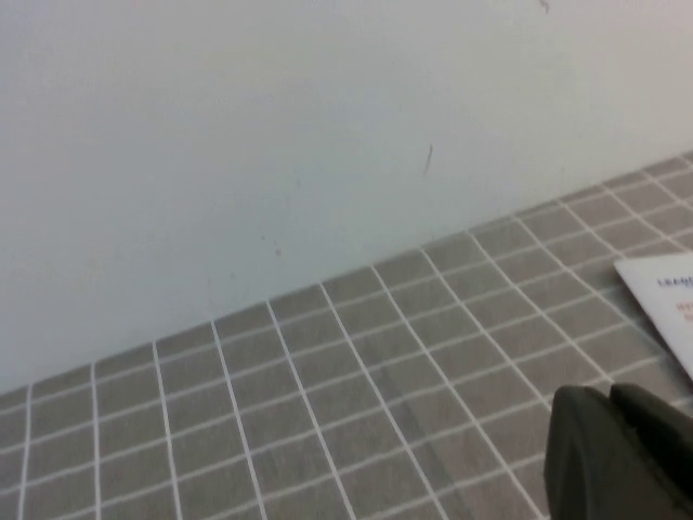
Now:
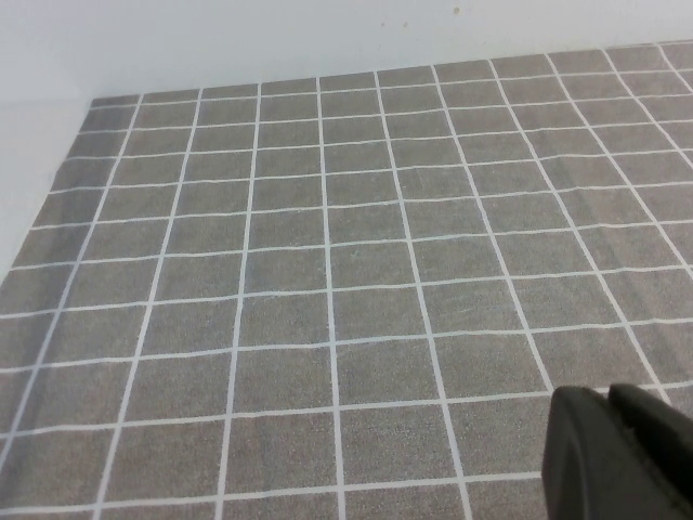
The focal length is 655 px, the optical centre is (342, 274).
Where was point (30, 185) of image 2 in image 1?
out of view
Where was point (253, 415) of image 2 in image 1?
out of view
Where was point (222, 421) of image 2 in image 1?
out of view
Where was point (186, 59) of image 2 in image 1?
out of view
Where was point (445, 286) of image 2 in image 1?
out of view
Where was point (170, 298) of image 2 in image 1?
out of view
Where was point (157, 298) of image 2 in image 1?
out of view
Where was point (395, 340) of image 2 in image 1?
out of view
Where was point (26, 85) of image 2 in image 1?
out of view
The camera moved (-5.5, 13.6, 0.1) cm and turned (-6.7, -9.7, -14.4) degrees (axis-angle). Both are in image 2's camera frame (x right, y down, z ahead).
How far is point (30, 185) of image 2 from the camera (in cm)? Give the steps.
In image 1: out of view, so can't triangulate
Depth by eye ≈ 44.2 cm
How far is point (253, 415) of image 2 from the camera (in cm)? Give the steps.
In image 1: out of view, so can't triangulate
Depth by eye ≈ 29.6 cm
